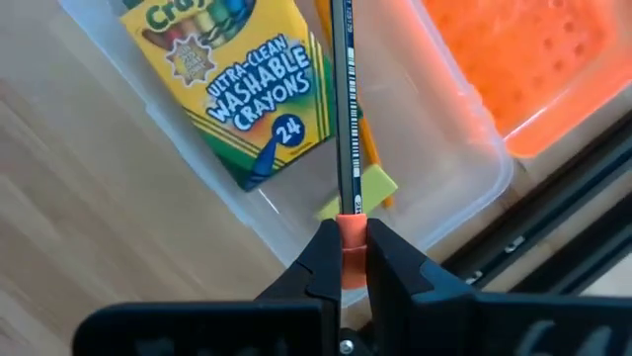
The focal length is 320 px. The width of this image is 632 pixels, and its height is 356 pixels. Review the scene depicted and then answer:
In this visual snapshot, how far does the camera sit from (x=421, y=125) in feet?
0.685

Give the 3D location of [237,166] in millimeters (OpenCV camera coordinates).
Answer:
(-43, -7, 163)

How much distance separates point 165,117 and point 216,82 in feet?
0.166

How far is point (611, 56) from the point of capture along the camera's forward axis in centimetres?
21.7

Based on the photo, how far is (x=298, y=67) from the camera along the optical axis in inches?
6.09

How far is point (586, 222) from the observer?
241 mm

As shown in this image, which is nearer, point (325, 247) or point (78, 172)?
point (325, 247)

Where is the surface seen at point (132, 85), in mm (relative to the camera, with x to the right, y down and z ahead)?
(-106, -53, 177)

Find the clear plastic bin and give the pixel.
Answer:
[464, 148]

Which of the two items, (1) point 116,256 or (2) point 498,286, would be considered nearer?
(1) point 116,256

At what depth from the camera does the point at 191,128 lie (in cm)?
18.7

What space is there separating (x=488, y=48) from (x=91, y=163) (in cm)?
25.0

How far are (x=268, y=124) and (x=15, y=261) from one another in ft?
0.557

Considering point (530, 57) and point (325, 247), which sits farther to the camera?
point (530, 57)

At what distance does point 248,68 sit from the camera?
153 mm

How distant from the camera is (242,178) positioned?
16.4 cm

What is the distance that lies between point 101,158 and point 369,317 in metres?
0.200

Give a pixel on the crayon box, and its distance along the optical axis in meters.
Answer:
(232, 80), 0.154 meters

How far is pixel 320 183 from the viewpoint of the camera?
0.678 ft
